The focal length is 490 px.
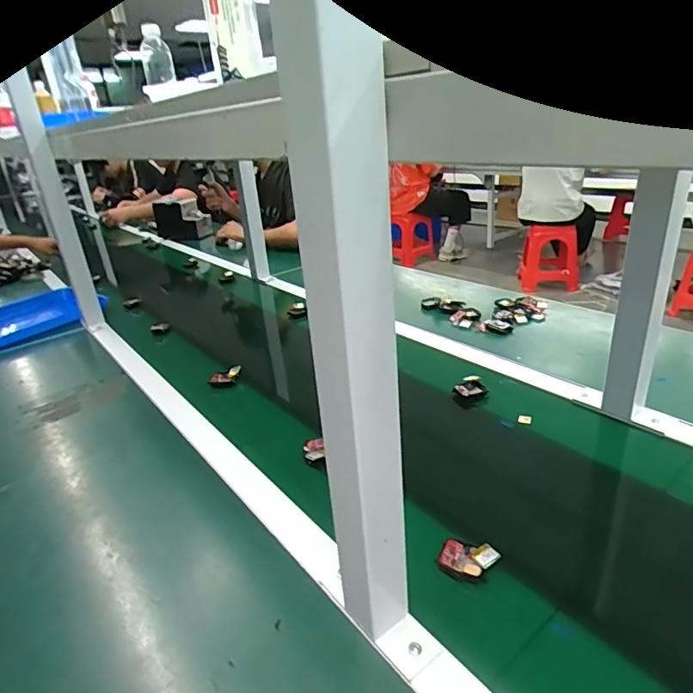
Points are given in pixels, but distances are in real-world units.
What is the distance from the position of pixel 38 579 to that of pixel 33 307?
0.86 m

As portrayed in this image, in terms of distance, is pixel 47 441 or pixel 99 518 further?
pixel 47 441

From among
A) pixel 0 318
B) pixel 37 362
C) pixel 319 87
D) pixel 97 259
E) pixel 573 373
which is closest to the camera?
pixel 319 87

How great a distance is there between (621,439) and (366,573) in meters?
0.45

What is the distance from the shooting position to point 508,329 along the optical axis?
0.91 m

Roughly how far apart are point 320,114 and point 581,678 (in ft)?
1.47

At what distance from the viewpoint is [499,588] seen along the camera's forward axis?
435 mm

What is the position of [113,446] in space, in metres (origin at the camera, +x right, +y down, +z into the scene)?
(-0.321, 0.138, 0.676)

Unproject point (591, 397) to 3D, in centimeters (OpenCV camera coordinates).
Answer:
(33.9, 7.1, 67.9)

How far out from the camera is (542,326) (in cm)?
91.8

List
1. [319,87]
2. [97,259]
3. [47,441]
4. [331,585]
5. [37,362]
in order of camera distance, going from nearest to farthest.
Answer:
[319,87] < [331,585] < [47,441] < [37,362] < [97,259]

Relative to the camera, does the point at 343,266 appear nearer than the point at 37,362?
Yes

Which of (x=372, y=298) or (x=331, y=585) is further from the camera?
(x=331, y=585)

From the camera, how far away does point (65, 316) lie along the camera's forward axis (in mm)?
1138

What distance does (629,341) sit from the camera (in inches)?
23.38

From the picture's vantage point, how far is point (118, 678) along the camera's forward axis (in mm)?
388

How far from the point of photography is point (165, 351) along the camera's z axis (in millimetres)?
969

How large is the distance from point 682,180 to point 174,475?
657 millimetres

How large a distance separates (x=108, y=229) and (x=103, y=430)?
5.110ft

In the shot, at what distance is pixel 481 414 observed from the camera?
717mm

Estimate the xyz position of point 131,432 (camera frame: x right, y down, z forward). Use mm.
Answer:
(-303, 122, 693)

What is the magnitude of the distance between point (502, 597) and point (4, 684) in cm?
41.0

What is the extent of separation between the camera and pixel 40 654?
410mm
